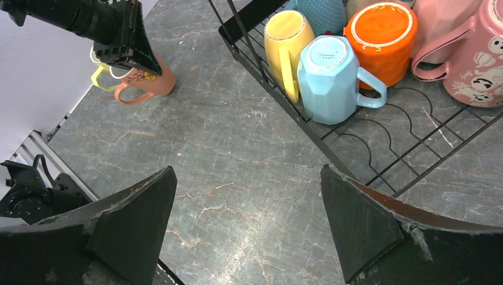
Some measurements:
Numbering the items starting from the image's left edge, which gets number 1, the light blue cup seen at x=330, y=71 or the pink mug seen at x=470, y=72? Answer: The light blue cup
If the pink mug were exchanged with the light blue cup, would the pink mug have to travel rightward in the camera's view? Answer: No
